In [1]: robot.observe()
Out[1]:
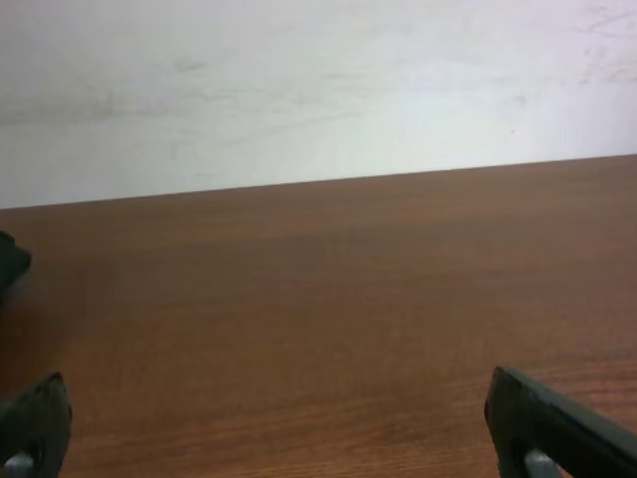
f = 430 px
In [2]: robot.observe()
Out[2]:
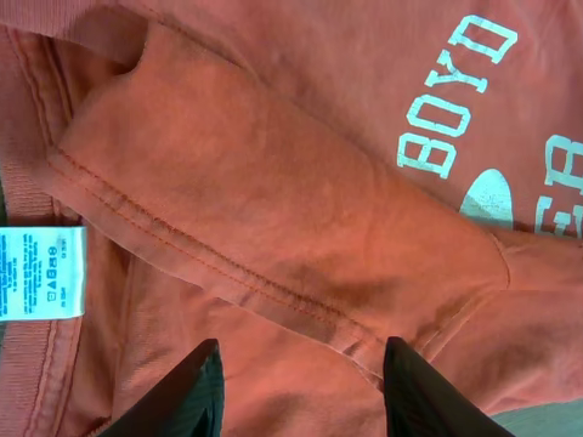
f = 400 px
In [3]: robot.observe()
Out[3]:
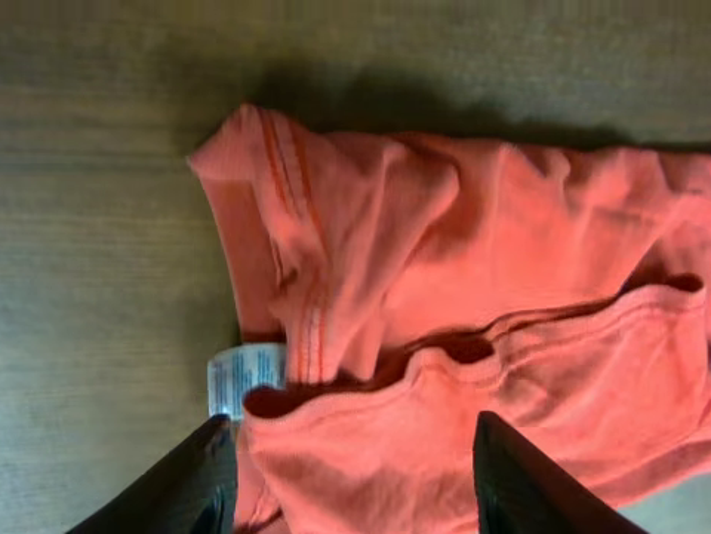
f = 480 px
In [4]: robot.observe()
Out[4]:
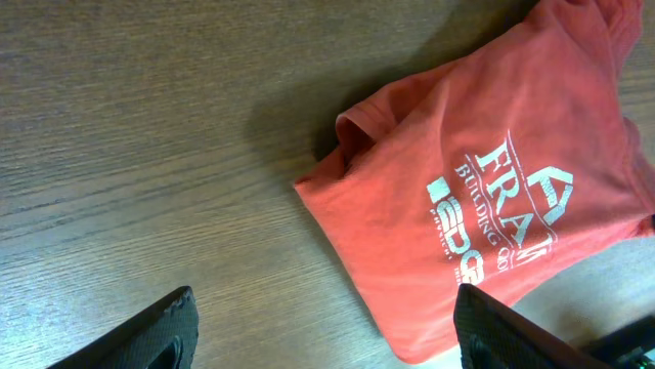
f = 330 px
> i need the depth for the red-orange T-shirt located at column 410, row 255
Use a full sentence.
From the viewpoint of this photo, the red-orange T-shirt located at column 410, row 255 is 8.2 inches away.
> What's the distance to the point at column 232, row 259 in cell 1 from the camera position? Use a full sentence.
The z-distance from the camera to the point at column 232, row 259 in cell 1 is 17.9 inches.
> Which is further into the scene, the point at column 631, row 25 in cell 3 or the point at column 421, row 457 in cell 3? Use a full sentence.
Between the point at column 631, row 25 in cell 3 and the point at column 421, row 457 in cell 3, the one lying at greater depth is the point at column 421, row 457 in cell 3.
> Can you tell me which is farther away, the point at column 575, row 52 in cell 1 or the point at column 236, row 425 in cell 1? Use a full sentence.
Between the point at column 575, row 52 in cell 1 and the point at column 236, row 425 in cell 1, the more distant from the lens is the point at column 575, row 52 in cell 1.
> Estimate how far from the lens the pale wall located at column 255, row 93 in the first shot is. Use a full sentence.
The pale wall located at column 255, row 93 in the first shot has a depth from the camera of 22.0 inches.
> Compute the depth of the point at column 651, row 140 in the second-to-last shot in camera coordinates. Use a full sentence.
The point at column 651, row 140 in the second-to-last shot appears at a camera distance of 7.3 inches.
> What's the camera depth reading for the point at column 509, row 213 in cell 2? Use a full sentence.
The distance from the camera to the point at column 509, row 213 in cell 2 is 9.4 inches.
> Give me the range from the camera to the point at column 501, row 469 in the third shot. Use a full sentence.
The z-distance from the camera to the point at column 501, row 469 in the third shot is 3.0 inches.
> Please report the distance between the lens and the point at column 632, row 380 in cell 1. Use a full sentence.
From the lens, the point at column 632, row 380 in cell 1 is about 12.6 inches away.
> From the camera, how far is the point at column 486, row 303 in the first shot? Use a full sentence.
The camera is separated from the point at column 486, row 303 in the first shot by 15.5 inches.
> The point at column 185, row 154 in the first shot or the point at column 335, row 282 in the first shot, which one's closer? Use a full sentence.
Between the point at column 335, row 282 in the first shot and the point at column 185, row 154 in the first shot, the one that comes first in depth is the point at column 335, row 282 in the first shot.
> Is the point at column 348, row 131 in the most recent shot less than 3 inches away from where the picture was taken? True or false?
false
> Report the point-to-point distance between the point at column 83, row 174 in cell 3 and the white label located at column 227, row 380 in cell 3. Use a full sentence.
The distance separating the point at column 83, row 174 in cell 3 and the white label located at column 227, row 380 in cell 3 is roughly 3.1 inches.
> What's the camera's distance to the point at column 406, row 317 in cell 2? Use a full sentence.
In camera coordinates, the point at column 406, row 317 in cell 2 has a depth of 8.2 inches.
